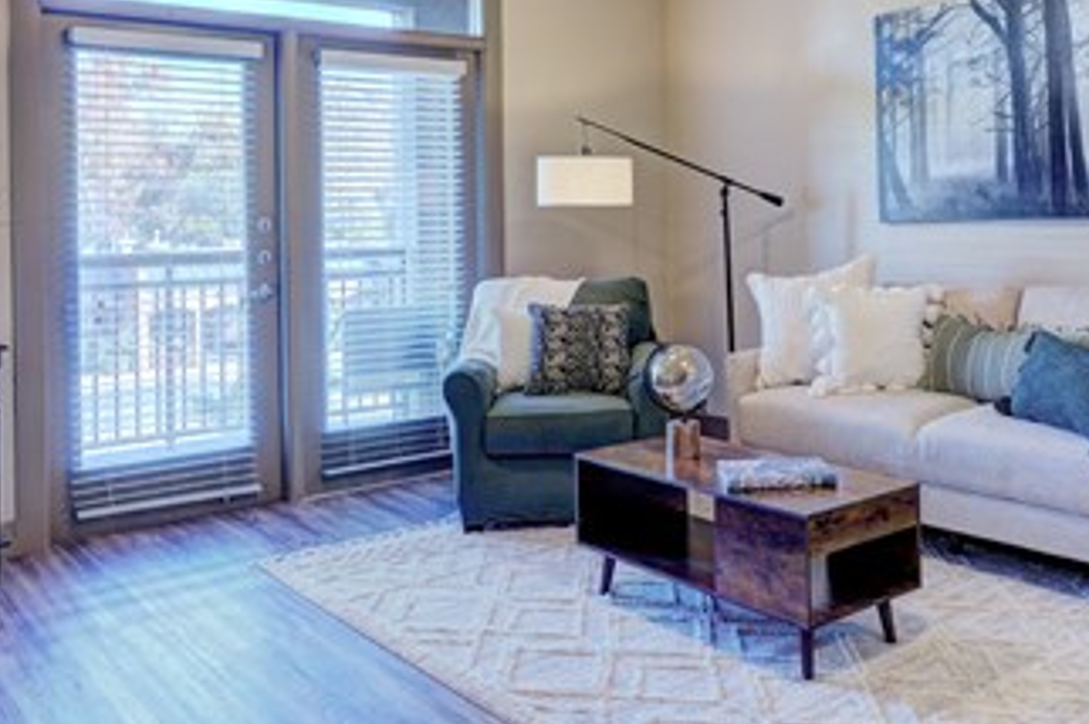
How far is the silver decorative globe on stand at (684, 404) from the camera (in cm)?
353.3
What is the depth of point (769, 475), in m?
3.059
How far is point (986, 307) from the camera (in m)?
4.328
